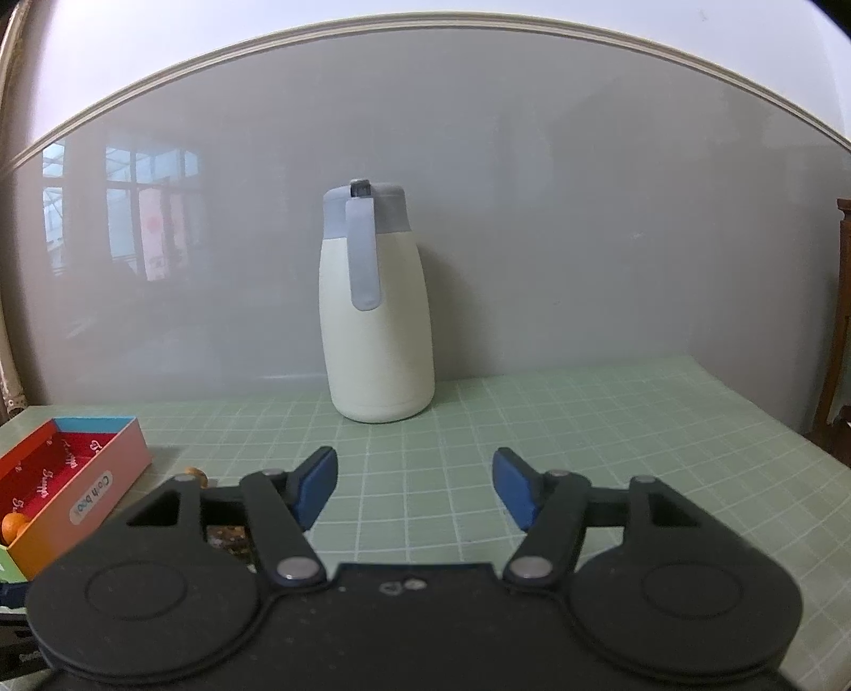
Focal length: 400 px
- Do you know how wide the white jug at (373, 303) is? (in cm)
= 12.3
